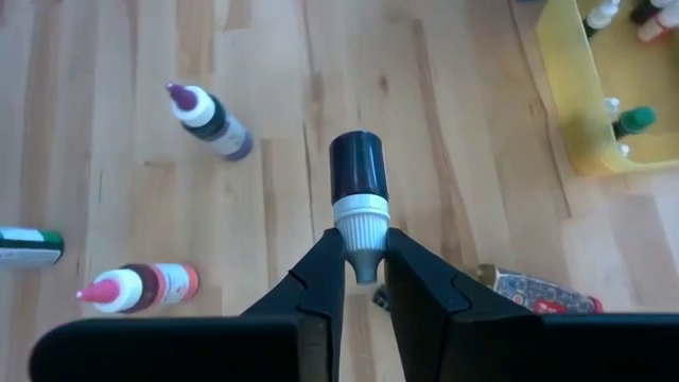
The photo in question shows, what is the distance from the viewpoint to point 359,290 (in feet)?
1.002

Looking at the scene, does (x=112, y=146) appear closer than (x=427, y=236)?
No

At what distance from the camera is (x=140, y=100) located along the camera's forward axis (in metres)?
0.360

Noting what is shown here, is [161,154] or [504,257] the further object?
[161,154]

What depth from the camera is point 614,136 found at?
0.910 feet

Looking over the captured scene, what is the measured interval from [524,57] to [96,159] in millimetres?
445

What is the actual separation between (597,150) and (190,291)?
1.178 feet

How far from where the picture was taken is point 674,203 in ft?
0.987

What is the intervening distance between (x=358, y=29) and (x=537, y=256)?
0.280 meters

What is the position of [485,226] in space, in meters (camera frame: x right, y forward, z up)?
(0.132, 0.309, -0.032)

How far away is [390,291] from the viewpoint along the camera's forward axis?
0.312ft

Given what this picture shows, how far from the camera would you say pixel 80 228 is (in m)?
0.335

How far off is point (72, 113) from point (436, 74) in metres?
0.382

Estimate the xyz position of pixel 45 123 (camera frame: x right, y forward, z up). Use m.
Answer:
(-0.311, 0.362, 0.071)

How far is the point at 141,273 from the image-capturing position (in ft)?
0.797

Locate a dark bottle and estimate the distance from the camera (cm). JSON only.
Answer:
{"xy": [359, 181], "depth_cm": 10.9}

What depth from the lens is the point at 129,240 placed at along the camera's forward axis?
1.080 ft

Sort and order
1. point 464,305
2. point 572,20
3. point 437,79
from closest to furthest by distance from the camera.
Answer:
point 464,305 < point 572,20 < point 437,79
